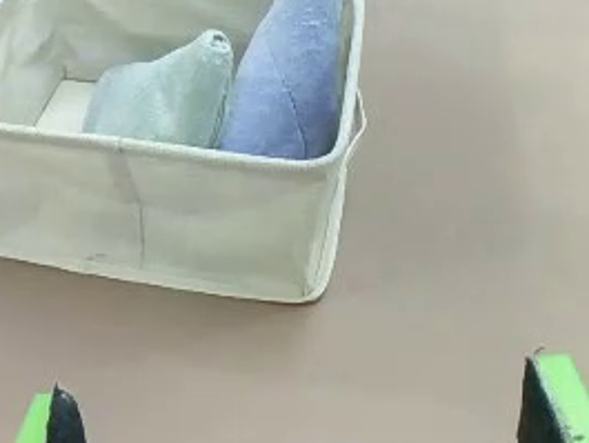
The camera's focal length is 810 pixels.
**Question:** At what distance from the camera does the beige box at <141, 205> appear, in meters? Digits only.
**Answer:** 0.523

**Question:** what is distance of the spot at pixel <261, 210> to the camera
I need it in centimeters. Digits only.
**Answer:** 51.1

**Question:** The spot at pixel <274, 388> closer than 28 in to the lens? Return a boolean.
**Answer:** True

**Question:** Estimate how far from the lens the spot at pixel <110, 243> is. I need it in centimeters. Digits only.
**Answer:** 55.8

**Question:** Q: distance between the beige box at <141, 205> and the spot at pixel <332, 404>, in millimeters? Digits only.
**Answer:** 183

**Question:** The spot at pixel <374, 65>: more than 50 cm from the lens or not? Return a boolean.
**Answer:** True

